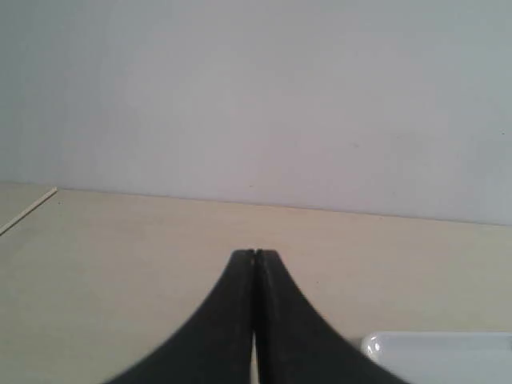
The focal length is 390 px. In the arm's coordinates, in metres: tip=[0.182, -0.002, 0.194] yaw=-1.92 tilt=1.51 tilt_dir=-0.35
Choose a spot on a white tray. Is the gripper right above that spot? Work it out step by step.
White tray: pixel (436, 355)
Spot straight below the gripper: below the picture
Offset right in the picture ≈ 0.202 m
Offset up in the picture ≈ 0.205 m
Picture right, in the arm's axes = (cos(yaw), sin(yaw)) = (cos(-1.92), sin(-1.92)) = (-0.342, -0.940)
Picture up, in the arm's axes = (-sin(yaw), cos(yaw)) = (0.940, -0.342)
Move = offset right × picture right + offset up × picture up = 0.202 × (-0.342, -0.940) + 0.205 × (0.940, -0.342) = (0.124, -0.260) m
New position = tip + move = (0.182, -0.002) + (0.124, -0.260) = (0.306, -0.262) m
Length of the move = √(0.124² + (-0.260)²) = 0.288 m
Lined up (within 0.02 m)? 0.288 ≥ 0.02, so no
